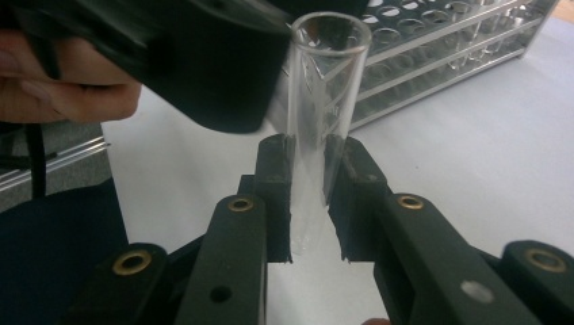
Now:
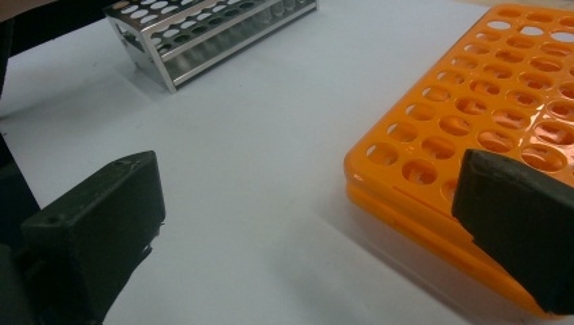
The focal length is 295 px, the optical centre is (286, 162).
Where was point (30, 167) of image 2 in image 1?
[133, 215]
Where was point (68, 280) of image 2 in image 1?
on the gripper
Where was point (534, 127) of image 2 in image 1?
out of view
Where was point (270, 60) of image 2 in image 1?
[457, 132]
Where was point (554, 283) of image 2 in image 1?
on the gripper
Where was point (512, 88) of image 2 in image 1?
out of view
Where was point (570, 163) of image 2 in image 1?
out of view
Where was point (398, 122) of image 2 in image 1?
out of view
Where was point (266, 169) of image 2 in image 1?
out of view
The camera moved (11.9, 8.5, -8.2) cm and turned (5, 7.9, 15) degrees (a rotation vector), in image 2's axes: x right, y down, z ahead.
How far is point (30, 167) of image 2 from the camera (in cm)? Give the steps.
Same point in image 1: (133, 215)
Lens distortion: small
Corrected for the turn = (133, 215) rotated by (-5, -7.9, -15) degrees = (98, 296)
Shift in y = 296 − 167 = 129 px
Pixels from centre = 296 − 162 = 134 px
Depth = (focal length × move down − pixels from centre × move ahead) / shift = (295 × 8.5 − 134 × (-8.2)) / 129 = (2507.5 − (-1098.8)) / 129 = 3606.3 / 129 = 28.0 cm
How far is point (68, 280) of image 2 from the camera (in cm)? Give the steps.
Same point in image 1: it moves with the camera, so can't triangulate
Depth by eye ≈ 5.7 cm
